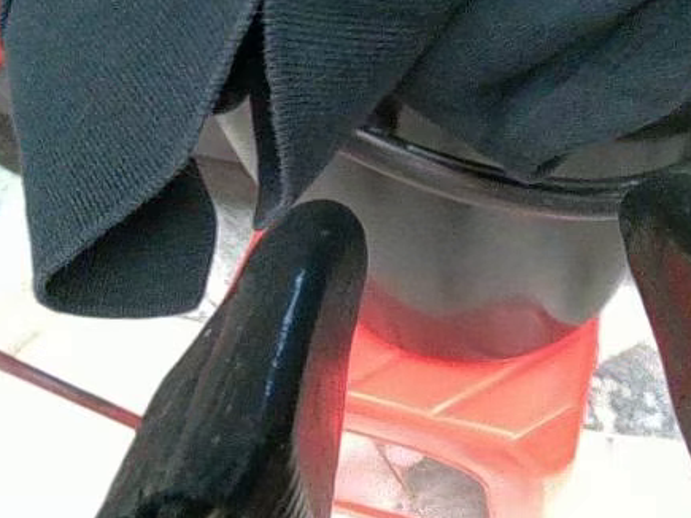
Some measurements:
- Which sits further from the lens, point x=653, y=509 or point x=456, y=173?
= point x=653, y=509
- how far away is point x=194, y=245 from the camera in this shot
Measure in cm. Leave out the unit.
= 15
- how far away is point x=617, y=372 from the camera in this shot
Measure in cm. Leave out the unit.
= 83
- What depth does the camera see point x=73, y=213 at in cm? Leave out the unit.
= 13
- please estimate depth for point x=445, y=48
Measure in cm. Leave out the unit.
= 13
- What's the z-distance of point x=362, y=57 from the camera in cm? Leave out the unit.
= 11
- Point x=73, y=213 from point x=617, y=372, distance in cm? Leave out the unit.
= 83
